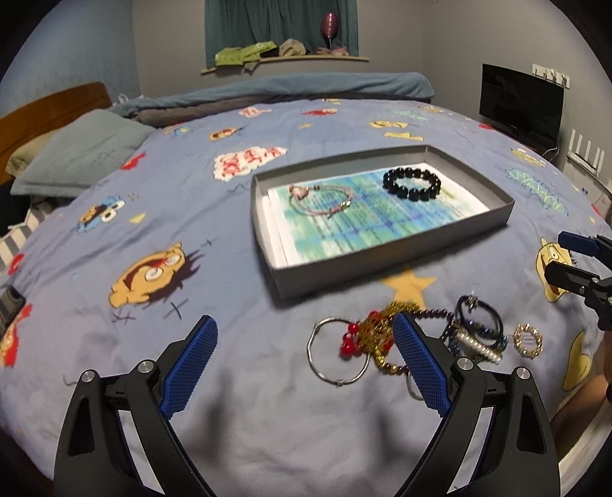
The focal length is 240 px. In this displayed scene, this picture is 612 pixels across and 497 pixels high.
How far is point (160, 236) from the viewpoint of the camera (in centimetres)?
26.6

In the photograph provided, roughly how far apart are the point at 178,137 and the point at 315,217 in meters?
0.698

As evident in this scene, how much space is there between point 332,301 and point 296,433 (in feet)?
0.341

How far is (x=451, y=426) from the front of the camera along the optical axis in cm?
4.1

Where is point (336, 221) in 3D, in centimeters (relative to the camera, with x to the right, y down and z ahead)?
(3.3, -3.4, 25.5)

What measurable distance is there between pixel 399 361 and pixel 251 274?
0.145 meters

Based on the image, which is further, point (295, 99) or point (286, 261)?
point (295, 99)

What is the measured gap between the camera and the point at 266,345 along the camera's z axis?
157 mm

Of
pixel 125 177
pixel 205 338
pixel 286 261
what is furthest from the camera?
pixel 125 177

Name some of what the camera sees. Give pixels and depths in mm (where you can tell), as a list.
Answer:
- thin pink bracelet [319, 200]
- silver bangle [337, 350]
- grey box lid [394, 263]: 194 mm
- dark screen [520, 103]
- black bead bracelet [411, 184]
- patterned blue bedspread [229, 412]: 122 mm

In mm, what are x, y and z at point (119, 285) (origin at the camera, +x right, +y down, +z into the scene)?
(-200, 34, 192)

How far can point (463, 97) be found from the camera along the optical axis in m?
1.336

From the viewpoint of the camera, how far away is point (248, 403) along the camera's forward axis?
0.421 feet

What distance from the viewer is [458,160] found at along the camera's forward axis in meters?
0.280

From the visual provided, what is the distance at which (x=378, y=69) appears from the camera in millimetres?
1781

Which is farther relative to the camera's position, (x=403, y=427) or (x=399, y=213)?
(x=399, y=213)

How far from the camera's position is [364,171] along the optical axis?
33.5 cm

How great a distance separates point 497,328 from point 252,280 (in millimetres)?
232
